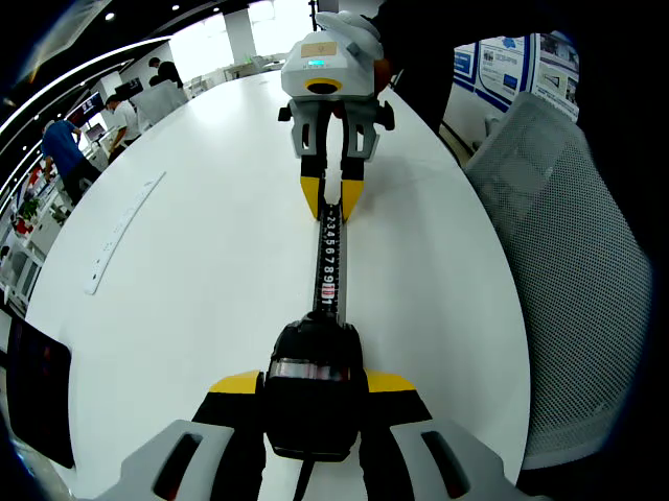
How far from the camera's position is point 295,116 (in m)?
0.19

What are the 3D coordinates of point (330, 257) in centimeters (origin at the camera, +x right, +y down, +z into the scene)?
(0.7, -1.0, 20.6)

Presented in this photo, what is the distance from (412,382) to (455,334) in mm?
58

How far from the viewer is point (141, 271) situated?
225 mm

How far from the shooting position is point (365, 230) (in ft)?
0.76

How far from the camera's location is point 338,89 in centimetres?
13.7

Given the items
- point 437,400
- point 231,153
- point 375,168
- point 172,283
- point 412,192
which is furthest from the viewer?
point 231,153

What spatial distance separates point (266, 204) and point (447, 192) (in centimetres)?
24.5

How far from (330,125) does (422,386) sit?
460 mm

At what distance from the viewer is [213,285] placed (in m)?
0.21

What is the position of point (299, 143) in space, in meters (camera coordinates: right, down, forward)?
(-0.024, -0.126, 0.201)

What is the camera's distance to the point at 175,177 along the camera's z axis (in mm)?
344

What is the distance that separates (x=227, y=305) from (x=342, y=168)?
0.17 meters

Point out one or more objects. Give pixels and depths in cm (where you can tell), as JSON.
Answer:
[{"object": "mesh chair", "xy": [570, 262]}, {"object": "black tape measure case", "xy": [315, 391], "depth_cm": 7.7}]

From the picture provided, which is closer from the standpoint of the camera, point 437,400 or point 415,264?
point 437,400

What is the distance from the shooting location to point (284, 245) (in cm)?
22.7

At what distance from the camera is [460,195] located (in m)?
0.26

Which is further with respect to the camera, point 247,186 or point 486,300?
point 247,186
